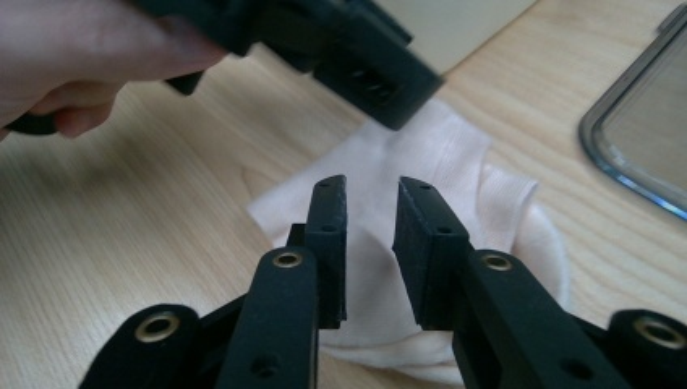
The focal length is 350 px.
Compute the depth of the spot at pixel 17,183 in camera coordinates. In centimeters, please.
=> 16.6 cm.
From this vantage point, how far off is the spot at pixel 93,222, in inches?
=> 6.0 in.
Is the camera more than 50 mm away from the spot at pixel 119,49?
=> Yes.
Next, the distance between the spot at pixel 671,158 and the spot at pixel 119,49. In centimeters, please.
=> 22.0 cm.
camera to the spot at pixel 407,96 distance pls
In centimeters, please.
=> 10.8 cm.
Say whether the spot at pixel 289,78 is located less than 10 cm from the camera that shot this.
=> No.
